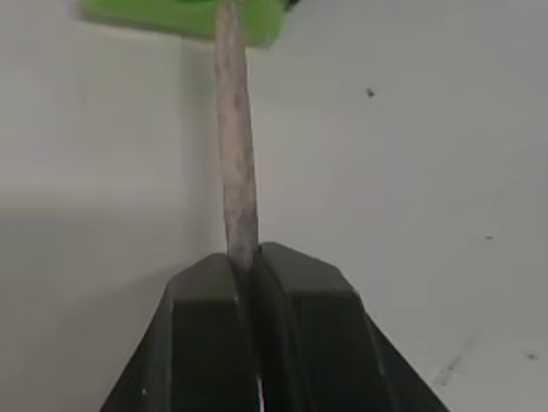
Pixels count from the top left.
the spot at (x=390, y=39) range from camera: 0.122m.
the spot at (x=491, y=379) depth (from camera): 0.119m.
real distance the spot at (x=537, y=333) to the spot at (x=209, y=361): 0.073m.
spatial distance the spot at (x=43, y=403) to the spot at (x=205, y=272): 0.034m.
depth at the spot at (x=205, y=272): 0.087m.
